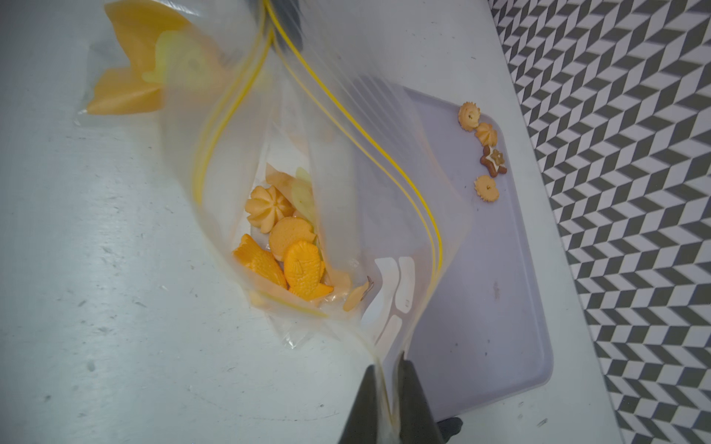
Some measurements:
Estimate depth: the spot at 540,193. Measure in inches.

18.6 inches.

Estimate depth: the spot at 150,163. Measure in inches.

8.5 inches.

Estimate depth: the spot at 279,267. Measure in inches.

8.7 inches.

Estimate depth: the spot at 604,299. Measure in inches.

15.7 inches.

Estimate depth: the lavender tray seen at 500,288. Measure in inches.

14.7 inches.

